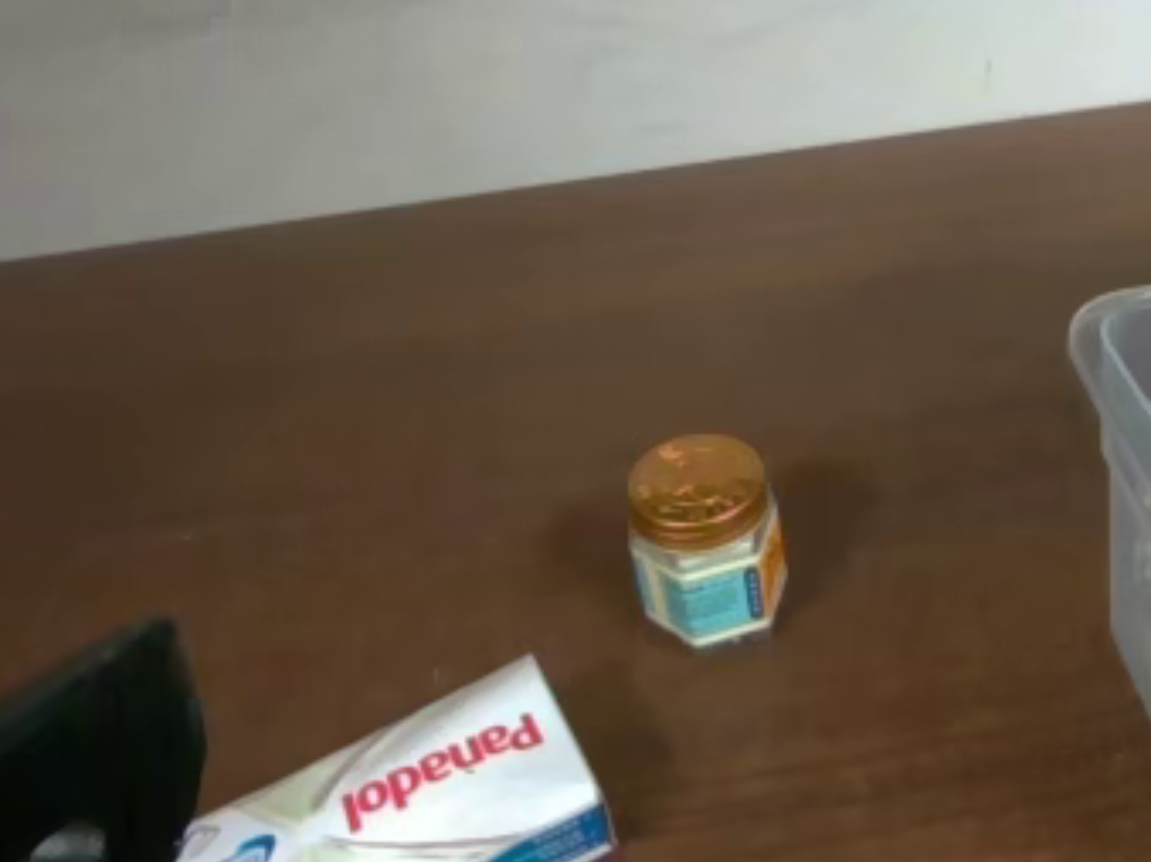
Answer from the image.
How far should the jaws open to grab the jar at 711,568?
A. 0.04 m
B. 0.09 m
A
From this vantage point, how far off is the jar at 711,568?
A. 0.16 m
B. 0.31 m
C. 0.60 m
B
